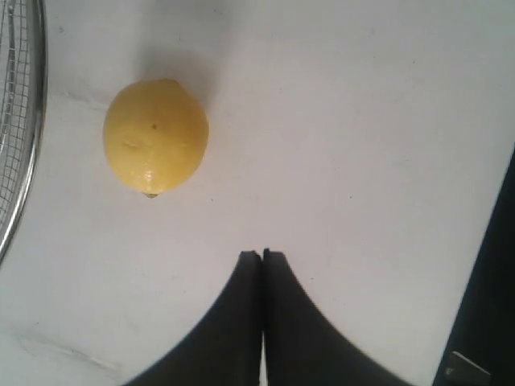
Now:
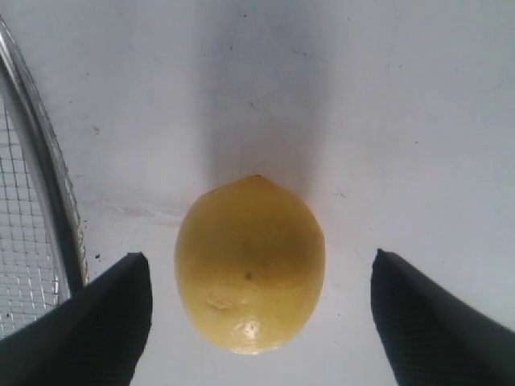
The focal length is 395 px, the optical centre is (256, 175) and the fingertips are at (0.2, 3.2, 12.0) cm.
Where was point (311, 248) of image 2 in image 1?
[199, 127]
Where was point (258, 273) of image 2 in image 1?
[161, 127]
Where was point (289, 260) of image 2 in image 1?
[184, 125]
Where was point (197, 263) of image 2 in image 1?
[121, 115]
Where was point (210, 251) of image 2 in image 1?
[132, 108]
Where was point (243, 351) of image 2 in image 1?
[141, 182]
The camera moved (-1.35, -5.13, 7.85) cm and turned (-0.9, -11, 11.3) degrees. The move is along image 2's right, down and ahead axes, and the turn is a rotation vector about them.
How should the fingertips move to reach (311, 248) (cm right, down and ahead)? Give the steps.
Match in image 1: (199, 127)
Lens distortion: small
With the camera's turn undone = (199, 127) rotated by (0.9, 11, -11.3) degrees = (266, 126)
Shift in y = 126 − 248 = -122 px
Pixels from centre = 126 − 175 = -49 px
Depth = (focal length × move down − pixels from centre × move ahead) ÷ shift = (395 × (-5.13) − (-49) × 7.85) ÷ (-122) = (-2026.35 − (-384.65)) ÷ (-122) = -1641.7 ÷ (-122) = 13.5 cm
Right of the camera = (x − centre x) × depth ÷ focal length = (311 − 256) × 13.5 ÷ 395 = 1.9 cm
Down from the camera = (y − centre y) × depth ÷ focal length = (248 − 175) × 13.5 ÷ 395 = 2.5 cm
From the fingertips = (right, down, depth) − fingertips = (1.9, 2.5, 13.5) − (0.2, 3.2, 12.0) = (1.7, -0.7, 1.5) cm
Would the fingertips close on that exact spot? no
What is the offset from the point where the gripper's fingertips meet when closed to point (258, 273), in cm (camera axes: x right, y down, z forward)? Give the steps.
Match in image 1: (161, 127)
Lens distortion: small
With the camera's turn undone = (161, 127) rotated by (0.9, 11, -11.3) degrees = (230, 134)
Shift in y = 134 − 273 = -139 px
Pixels from centre = 134 − 175 = -41 px
Depth = (focal length × move down − pixels from centre × move ahead) ÷ shift = (395 × (-5.13) − (-41) × 7.85) ÷ (-139) = (-2026.35 − (-321.85)) ÷ (-139) = -1704.5 ÷ (-139) = 12.3 cm
Right of the camera = (x − centre x) × depth ÷ focal length = (258 − 256) × 12.3 ÷ 395 = 0.1 cm
Down from the camera = (y − centre y) × depth ÷ focal length = (273 − 175) × 12.3 ÷ 395 = 3.1 cm
From the fingertips = (right, down, depth) − fingertips = (0.1, 3.1, 12.3) − (0.2, 3.2, 12.0) = (-0.1, -0.1, 0.3) cm
Would the fingertips close on that exact spot? yes
